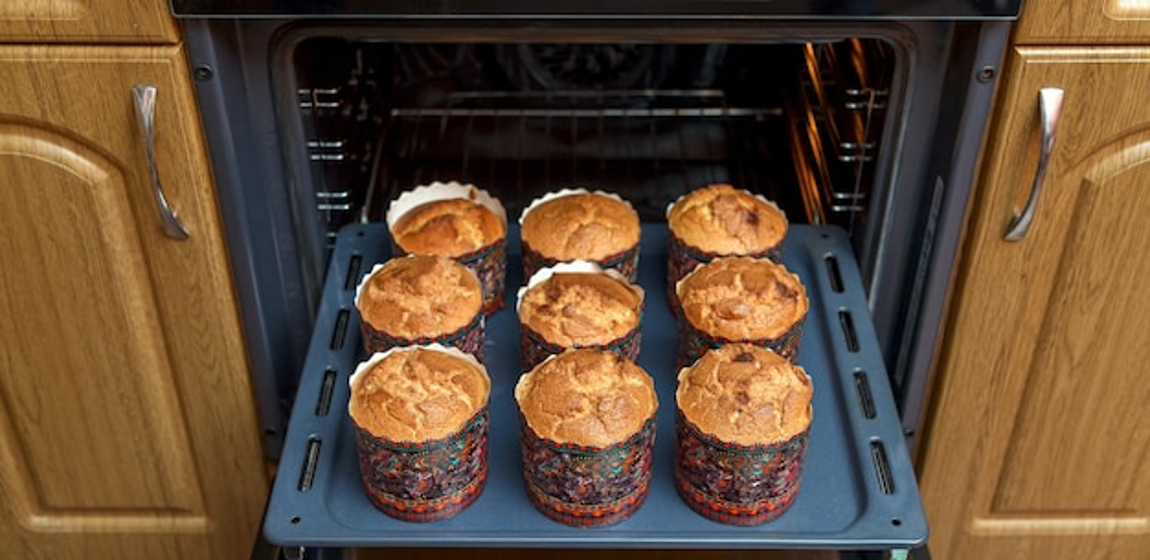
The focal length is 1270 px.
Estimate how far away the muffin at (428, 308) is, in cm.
136.0
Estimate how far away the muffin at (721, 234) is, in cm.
147.4
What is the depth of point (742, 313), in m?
1.359
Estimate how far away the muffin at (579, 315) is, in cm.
135.8
